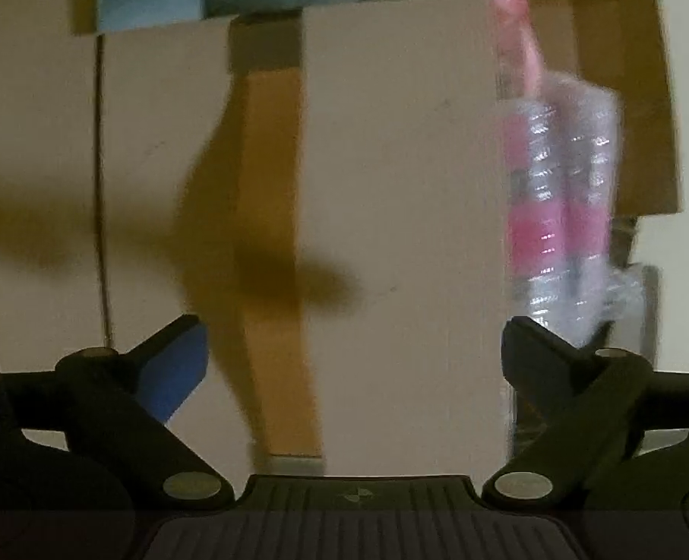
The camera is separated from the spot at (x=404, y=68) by 7.0 inches.
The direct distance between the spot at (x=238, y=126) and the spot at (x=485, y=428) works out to 5.4 inches.
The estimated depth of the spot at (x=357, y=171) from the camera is 7.4 inches.
